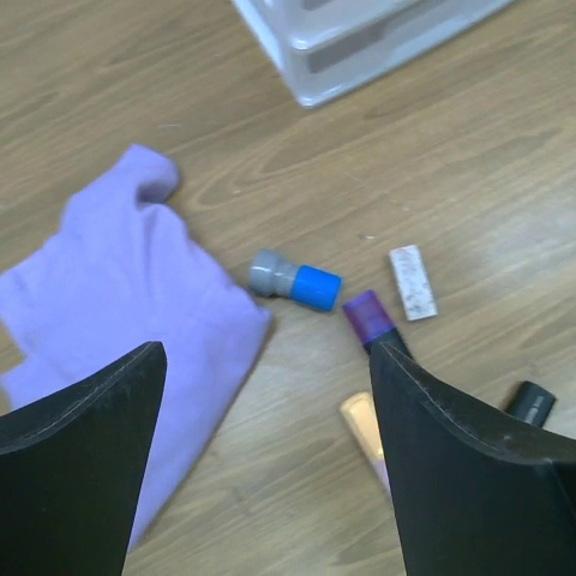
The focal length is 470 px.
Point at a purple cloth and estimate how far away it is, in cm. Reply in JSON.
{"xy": [121, 281], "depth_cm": 33.5}
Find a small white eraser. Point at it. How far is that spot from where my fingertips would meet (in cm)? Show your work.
Where the fingertips would meet: at (266, 353), depth ≈ 14.9 cm
Small white eraser: at (412, 281), depth ≈ 33.9 cm
Forward = object depth - fingertip depth = 33.9 - 14.9 = 19.0 cm
Right of the fingertips ≈ 9.7 cm
Down from the fingertips ≈ -2.8 cm
Distance = √(forward² + right² + down²) = √(19.0² + 9.7² + (-2.8)²) = 21.5 cm
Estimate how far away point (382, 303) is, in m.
0.350
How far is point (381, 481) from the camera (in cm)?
32.2
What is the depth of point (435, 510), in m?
0.088
